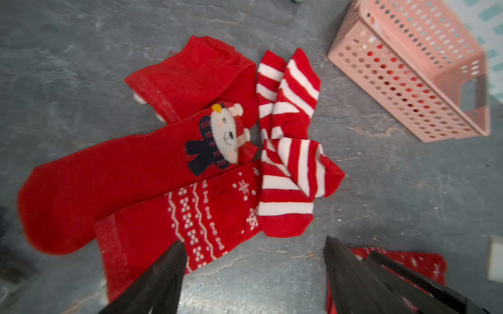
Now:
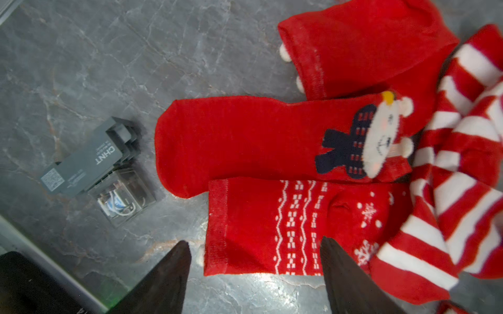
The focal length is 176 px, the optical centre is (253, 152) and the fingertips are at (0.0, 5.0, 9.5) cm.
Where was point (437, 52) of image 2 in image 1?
[241, 73]
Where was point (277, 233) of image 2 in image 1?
[178, 237]
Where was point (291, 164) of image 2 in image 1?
[171, 178]
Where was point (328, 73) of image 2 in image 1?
[175, 104]
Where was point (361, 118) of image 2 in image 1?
[203, 126]
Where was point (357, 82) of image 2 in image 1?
[199, 104]
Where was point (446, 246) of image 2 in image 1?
[298, 186]
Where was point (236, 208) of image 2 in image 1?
[129, 234]
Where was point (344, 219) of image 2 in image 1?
[230, 200]
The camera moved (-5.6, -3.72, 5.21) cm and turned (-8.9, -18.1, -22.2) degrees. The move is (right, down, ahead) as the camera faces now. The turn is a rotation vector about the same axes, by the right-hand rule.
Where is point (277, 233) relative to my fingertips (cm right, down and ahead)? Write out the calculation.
Same point in image 1: (178, 237)
Lens distortion: small
Without the rotation = (178, 237) rotated by (8.9, 18.1, 22.2) degrees = (221, 180)
Disparity in x = 221 - 277 = -56 px
Pixels from centre = 221 - 253 = -32 px
Depth = (focal length * move right - pixels from centre * move ahead) / disparity = (176 * (-5.6) - (-32) * 5.21) / (-56) = (-985.6 - (-166.72)) / (-56) = -818.88 / (-56) = 14.6 cm
Right of the camera ~ 2.0 cm
Down from the camera ~ 6.3 cm
From the fingertips = (right, down, depth) - fingertips = (2.0, 6.3, 14.6) - (0.0, 5.0, 9.5) = (2.0, 1.3, 5.1) cm
Between the fingers? no
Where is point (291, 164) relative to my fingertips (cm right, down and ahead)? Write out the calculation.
Same point in image 1: (171, 178)
Lens distortion: small
Without the rotation = (171, 178) rotated by (8.9, 18.1, 22.2) degrees = (232, 130)
Disparity in x = 232 - 291 = -59 px
Pixels from centre = 232 - 253 = -21 px
Depth = (focal length * move right - pixels from centre * move ahead) / disparity = (176 * (-5.6) - (-21) * 5.21) / (-59) = (-985.6 - (-109.41)) / (-59) = -876.19 / (-59) = 14.9 cm
Right of the camera = (x - centre x) * depth / focal length = (291 - 253) * 14.9 / 176 = 3.2 cm
Down from the camera = (y - centre y) * depth / focal length = (164 - 152) * 14.9 / 176 = 1.0 cm
From the fingertips = (right, down, depth) - fingertips = (3.2, 1.0, 14.9) - (0.0, 5.0, 9.5) = (3.2, -4.0, 5.4) cm
Between the fingers? no
